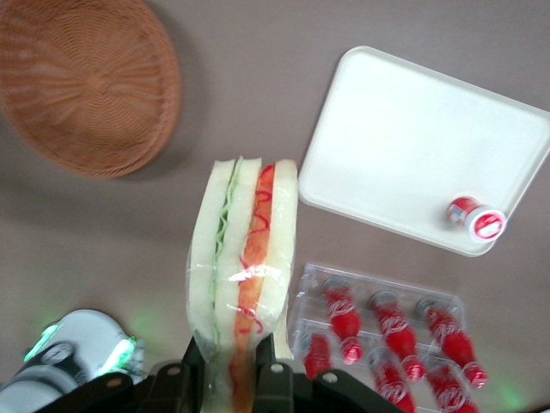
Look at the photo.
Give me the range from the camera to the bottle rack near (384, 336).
58.9 cm

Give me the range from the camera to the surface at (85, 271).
67.1 cm

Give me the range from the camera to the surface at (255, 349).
13.4 cm

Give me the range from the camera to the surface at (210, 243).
14.4 cm

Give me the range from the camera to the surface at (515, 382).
70.3 cm

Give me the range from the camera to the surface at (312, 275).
64.8 cm

